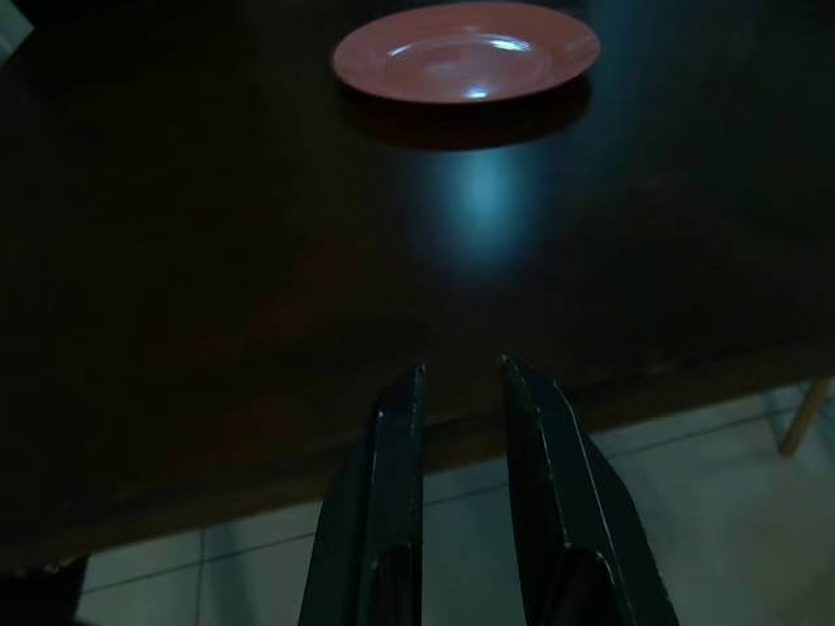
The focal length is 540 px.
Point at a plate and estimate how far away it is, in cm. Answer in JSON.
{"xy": [479, 51], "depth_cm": 39.2}
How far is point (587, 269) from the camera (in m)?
0.222
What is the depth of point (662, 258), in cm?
22.3
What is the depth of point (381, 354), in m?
0.198
